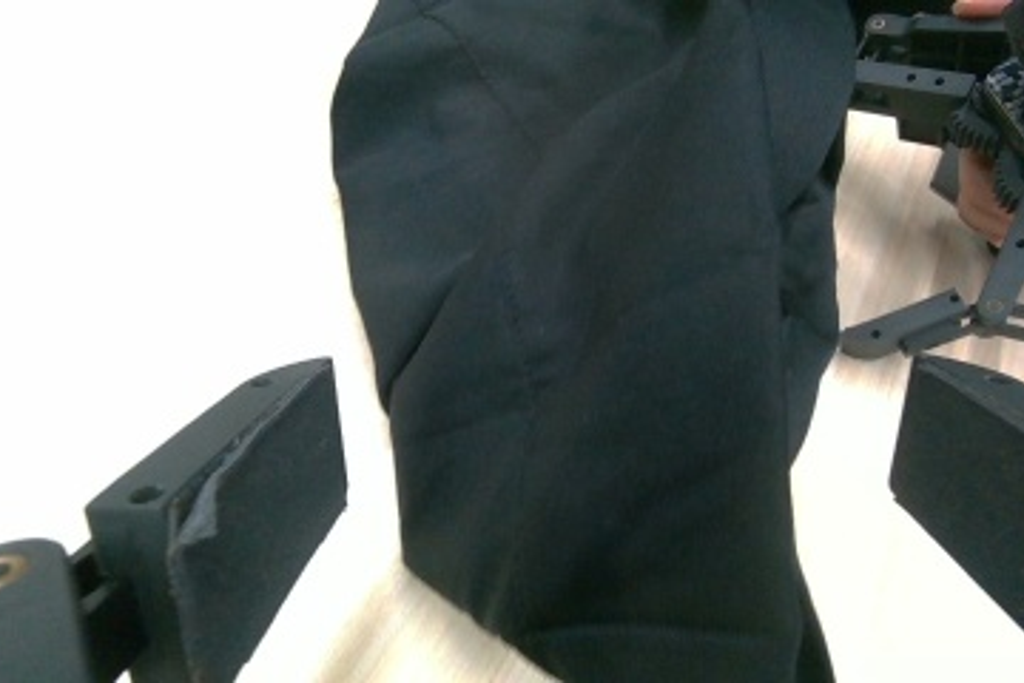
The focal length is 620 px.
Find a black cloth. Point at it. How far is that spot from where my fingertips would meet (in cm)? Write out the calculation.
Where the fingertips would meet: at (610, 382), depth: about 11.4 cm
Black cloth: at (595, 328), depth: about 12.3 cm
Ahead = object depth - fingertip depth = 12.3 - 11.4 = 0.9 cm
Right of the fingertips: about -0.2 cm
Down from the fingertips: about -1.0 cm
Distance = sqrt(ahead^2 + right^2 + down^2) = sqrt(0.9^2 + (-0.2)^2 + (-1.0)^2) = 1.4 cm
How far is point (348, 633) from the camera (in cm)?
14.5
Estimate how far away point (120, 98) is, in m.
0.197
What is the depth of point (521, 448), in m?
0.129
